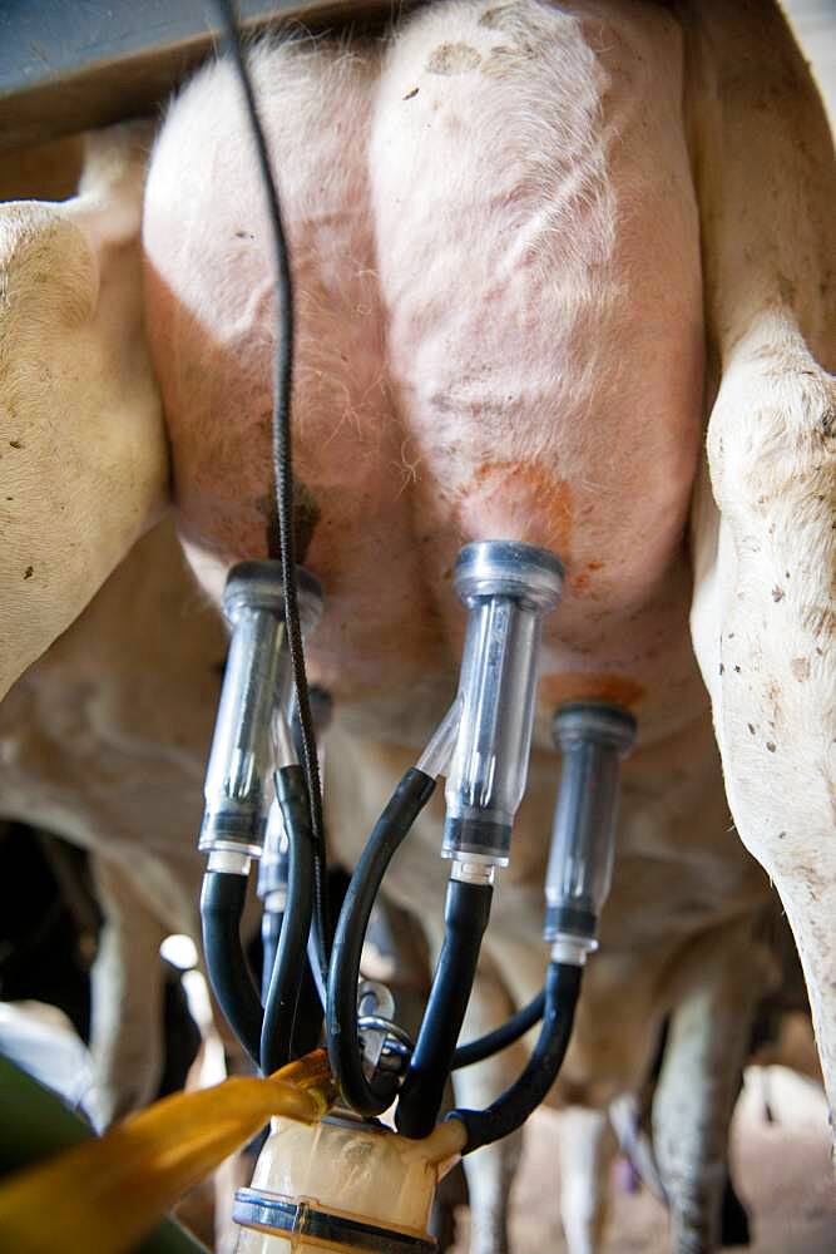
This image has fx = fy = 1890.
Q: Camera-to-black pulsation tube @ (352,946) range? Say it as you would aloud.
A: Thirty-seven inches.
